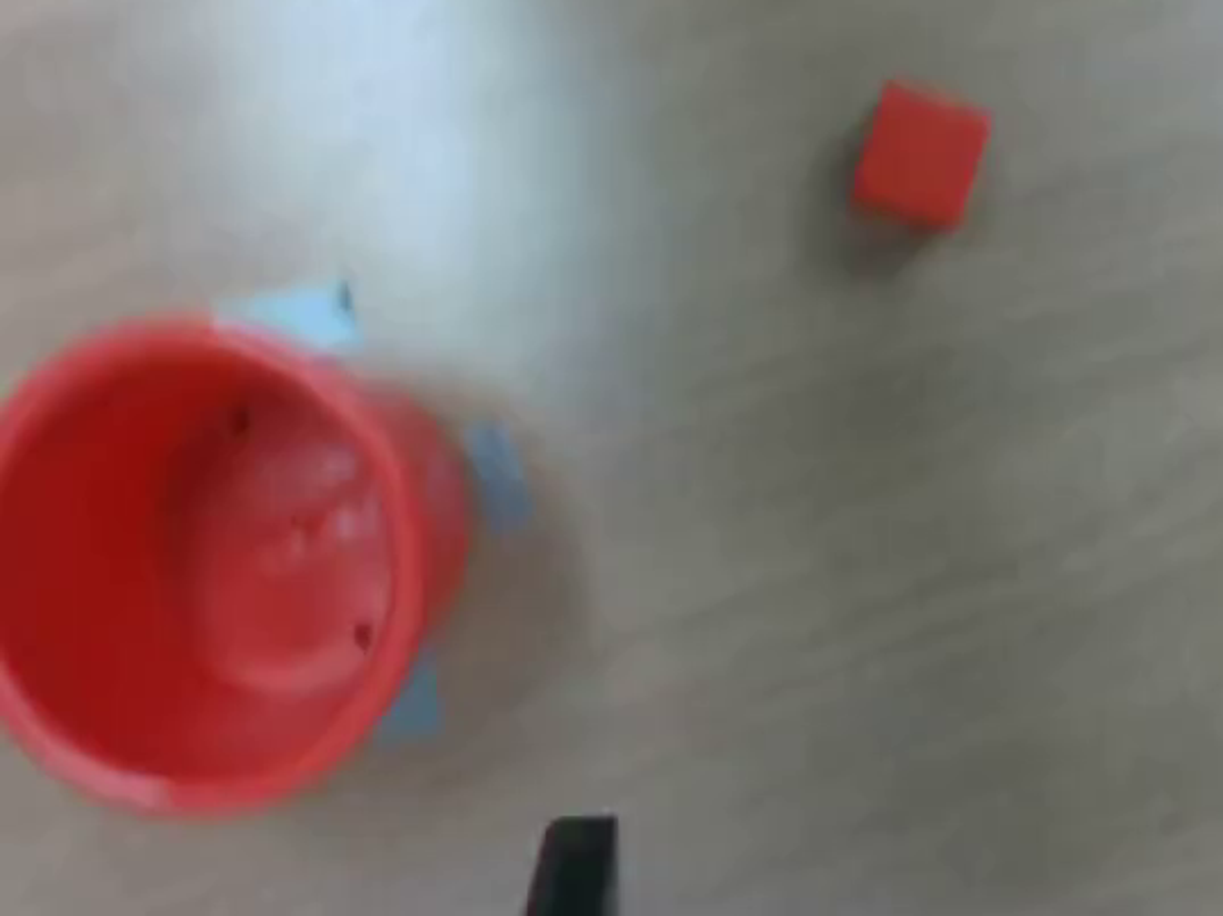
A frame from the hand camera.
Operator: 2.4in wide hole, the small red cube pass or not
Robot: Yes.
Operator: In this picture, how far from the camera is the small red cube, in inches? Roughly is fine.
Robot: 12
